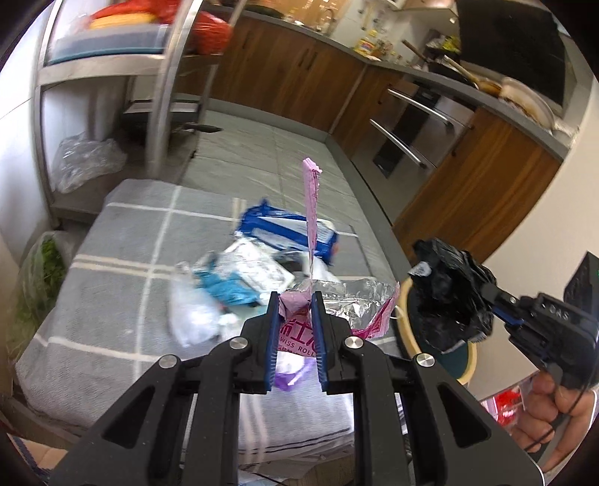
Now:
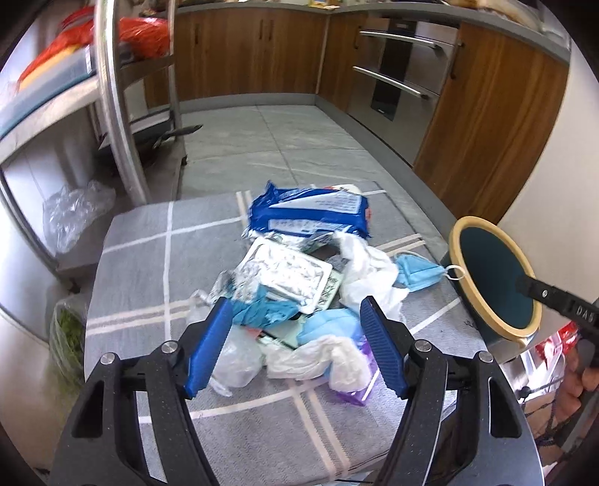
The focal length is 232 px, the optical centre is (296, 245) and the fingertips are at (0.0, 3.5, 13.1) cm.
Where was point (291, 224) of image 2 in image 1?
[271, 236]
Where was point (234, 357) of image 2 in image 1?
[199, 318]
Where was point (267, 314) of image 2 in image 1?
[234, 293]
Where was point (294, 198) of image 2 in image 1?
[280, 217]
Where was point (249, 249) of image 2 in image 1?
[232, 245]
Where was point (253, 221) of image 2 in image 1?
[242, 224]
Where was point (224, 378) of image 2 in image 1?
[186, 332]
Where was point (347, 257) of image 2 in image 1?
[307, 274]
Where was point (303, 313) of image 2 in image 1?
[260, 304]
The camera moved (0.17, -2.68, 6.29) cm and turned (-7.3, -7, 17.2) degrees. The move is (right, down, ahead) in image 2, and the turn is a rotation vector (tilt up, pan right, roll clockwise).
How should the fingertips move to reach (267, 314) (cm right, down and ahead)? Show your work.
Match in image 1: (234, 293)
Lens distortion: small
Corrected for the turn = (234, 293) rotated by (7.3, 7, -17.2) degrees = (276, 274)
Parallax in y = 274 - 314 = -40 px
Pixels from centre = 274 - 245 = 29 px
Depth = (focal length * move down - pixels from centre * move ahead) / parallax = (232 * (-2.68) - 29 * 6.29) / (-40) = (-621.76 - 182.41) / (-40) = -804.17 / (-40) = 20.1 cm
Right of the camera: about -2.6 cm
Down from the camera: about 6.2 cm
From the fingertips = (right, down, depth) - fingertips = (-2.6, 6.2, 20.1) - (0.0, 3.5, 13.1) = (-2.6, 2.7, 7.0) cm
Between the fingers? no
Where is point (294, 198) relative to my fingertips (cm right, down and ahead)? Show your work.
Match in image 1: (280, 217)
Lens distortion: small
Corrected for the turn = (280, 217) rotated by (7.3, 7, -17.2) degrees = (296, 189)
Parallax in y = 189 - 198 = -9 px, too small to triangulate
Depth: about 30.4 cm
Right of the camera = (x - centre x) * depth / focal length = (294 - 296) * 30.4 / 232 = -0.3 cm
Down from the camera = (y - centre y) * depth / focal length = (198 - 245) * 30.4 / 232 = -6.2 cm
From the fingertips = (right, down, depth) - fingertips = (-0.3, -6.2, 30.4) - (0.0, 3.5, 13.1) = (-0.3, -9.7, 17.3) cm
Between the fingers? no
